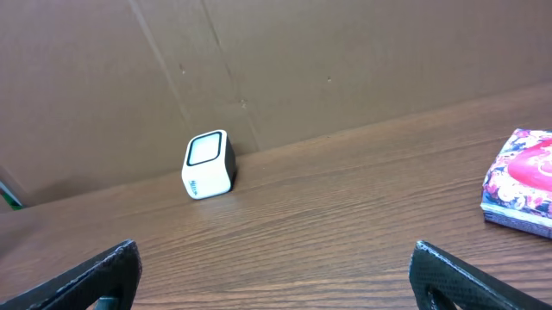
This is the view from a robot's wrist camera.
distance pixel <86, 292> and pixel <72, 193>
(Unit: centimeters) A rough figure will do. about 97 centimeters
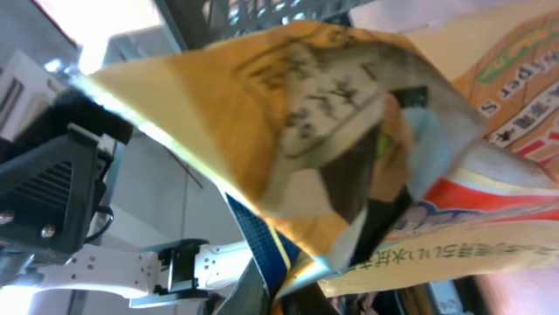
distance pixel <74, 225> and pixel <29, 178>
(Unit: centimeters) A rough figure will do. about 4 centimeters
